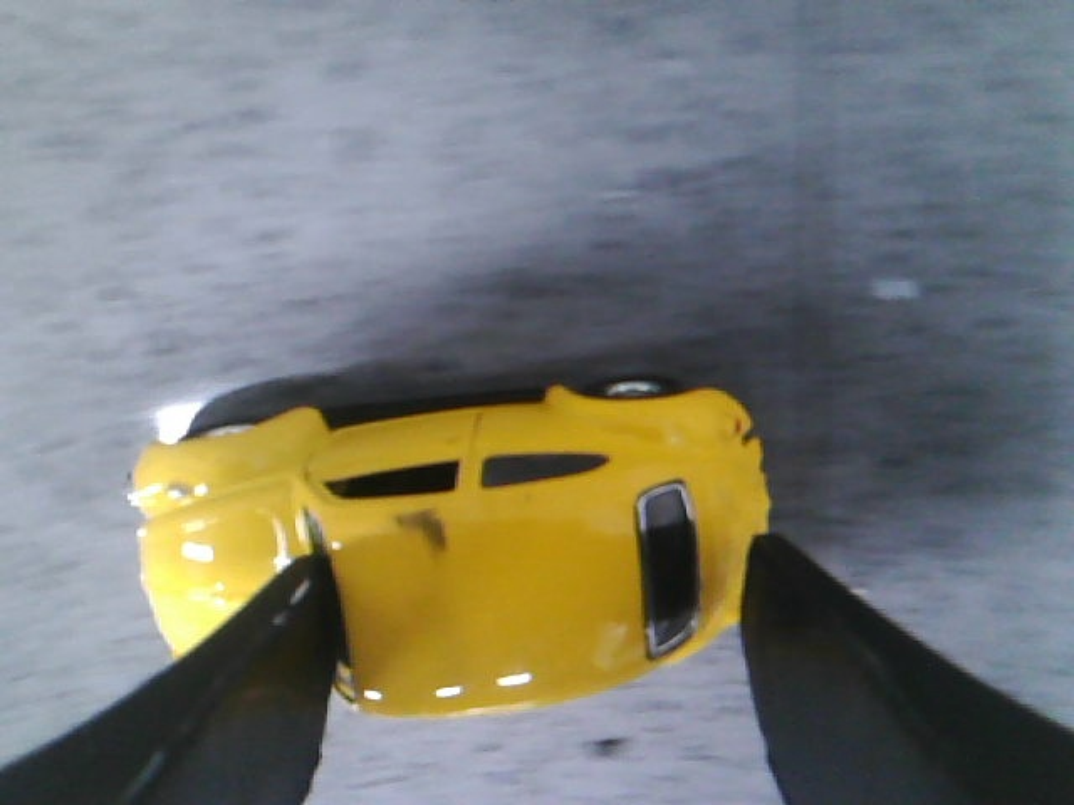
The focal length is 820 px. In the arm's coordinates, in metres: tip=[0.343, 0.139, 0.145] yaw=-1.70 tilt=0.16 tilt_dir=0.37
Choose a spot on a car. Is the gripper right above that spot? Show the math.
Car: at (534, 545)
Where the gripper would land: (553, 609)
Gap right in the image ≈ -0.003 m
Gap up in the image ≈ 0.012 m
Image right, in the arm's axes = (cos(yaw), sin(yaw)) = (cos(-1.70), sin(-1.70)) = (-0.129, -0.992)
Image up, in the arm's axes = (-sin(yaw), cos(yaw)) = (0.992, -0.129)
Move = gap right × image right + gap up × image up = -0.003 × (-0.129, -0.992) + 0.012 × (0.992, -0.129) = (0.012, 0.001) m
Goal = tip + move = (0.343, 0.139) + (0.012, 0.001) = (0.355, 0.140) m
Length of the move = √(0.012² + 0.001²) = 0.012 m
Lined up (within 0.02 m)? 0.012 < 0.02, so yes
